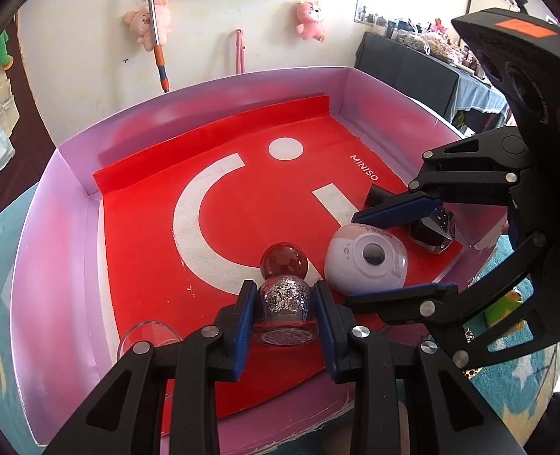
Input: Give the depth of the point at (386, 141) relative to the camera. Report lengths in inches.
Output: approx. 8.3 in
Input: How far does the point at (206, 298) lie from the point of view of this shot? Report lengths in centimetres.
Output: approx. 12.8 cm
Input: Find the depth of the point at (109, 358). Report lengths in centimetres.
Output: approx. 9.7 cm
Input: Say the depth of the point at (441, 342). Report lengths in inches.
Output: approx. 2.7 in
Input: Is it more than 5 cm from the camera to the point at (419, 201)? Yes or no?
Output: yes
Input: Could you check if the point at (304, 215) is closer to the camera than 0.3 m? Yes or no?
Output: yes
